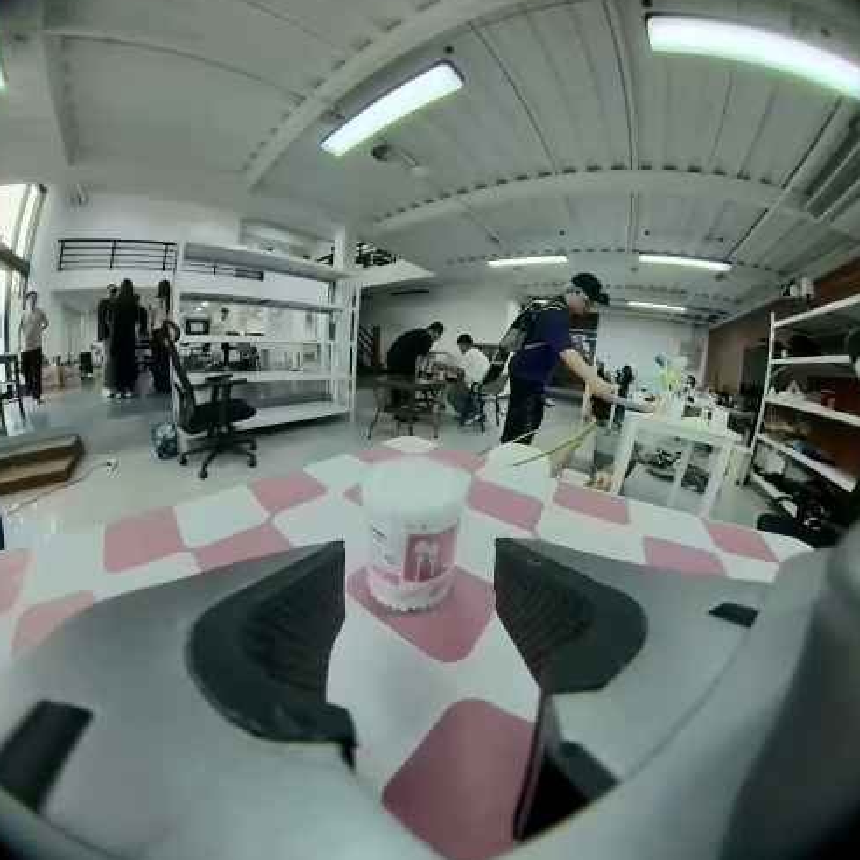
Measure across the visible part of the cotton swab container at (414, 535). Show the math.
Physical size ≈ 4.7 cm
Edges: (365, 527), (457, 541)
Size in pixels = sqrt((457 - 365)^2 + (541 - 527)^2) = 93 px
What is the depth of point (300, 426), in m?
2.988
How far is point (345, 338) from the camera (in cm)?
339.7
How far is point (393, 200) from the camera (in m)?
2.795
